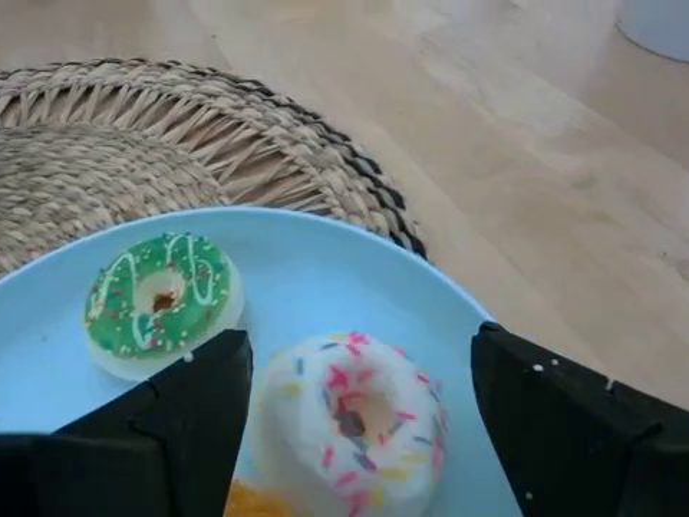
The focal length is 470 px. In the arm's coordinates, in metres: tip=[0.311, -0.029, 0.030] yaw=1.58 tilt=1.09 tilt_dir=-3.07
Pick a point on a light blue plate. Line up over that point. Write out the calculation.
Light blue plate: pixel (13, 381)
Spot straight below the gripper: (365, 356)
Gap right in the image: about -0.107 m
Gap up in the image: about 0.007 m (as if seen from straight overhead; perspective puts the point's pixel below the landing spot)
Image right, in the arm's axes = (cos(yaw), sin(yaw)) = (cos(1.58), sin(1.58)) = (-0.009, 1.000)
Image up, in the arm's axes = (-sin(yaw), cos(yaw)) = (-1.000, -0.009)
Move = gap right * image right + gap up * image up = -0.107 * (-0.009, 1.000) + 0.007 * (-1.000, -0.009) = (-0.006, -0.107) m
Target = tip + move = (0.311, -0.029) + (-0.006, -0.107) = (0.305, -0.136) m
Length of the move = sqrt((-0.006)^2 + (-0.107)^2) = 0.107 m
Lined up before moving (within 0.02 m)? 0.107 >= 0.02, so no
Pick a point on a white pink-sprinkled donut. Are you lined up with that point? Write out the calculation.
White pink-sprinkled donut: pixel (355, 410)
Spot straight below the gripper: (365, 356)
Gap right in the image: about -0.003 m
Gap up in the image: about -0.014 m
Image right, in the arm's axes = (cos(yaw), sin(yaw)) = (cos(1.58), sin(1.58)) = (-0.009, 1.000)
Image up, in the arm's axes = (-sin(yaw), cos(yaw)) = (-1.000, -0.009)
Move = gap right * image right + gap up * image up = -0.003 * (-0.009, 1.000) + (-0.014) * (-1.000, -0.009) = (0.014, -0.003) m
Target = tip + move = (0.311, -0.029) + (0.014, -0.003) = (0.325, -0.032) m
Length of the move = sqrt(0.014^2 + (-0.003)^2) = 0.014 m
Lined up (within 0.02 m)? 0.014 < 0.02, so yes
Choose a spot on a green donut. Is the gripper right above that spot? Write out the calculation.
Green donut: pixel (161, 293)
Spot straight below the gripper: (365, 356)
Gap right in the image: about -0.059 m
Gap up in the image: about 0.026 m
Image right, in the arm's axes = (cos(yaw), sin(yaw)) = (cos(1.58), sin(1.58)) = (-0.009, 1.000)
Image up, in the arm's axes = (-sin(yaw), cos(yaw)) = (-1.000, -0.009)
Move = gap right * image right + gap up * image up = -0.059 * (-0.009, 1.000) + 0.026 * (-1.000, -0.009) = (-0.025, -0.059) m
Target = tip + move = (0.311, -0.029) + (-0.025, -0.059) = (0.286, -0.088) m
Length of the move = sqrt((-0.025)^2 + (-0.059)^2) = 0.064 m
Lined up (within 0.02 m)? 0.064 >= 0.02, so no
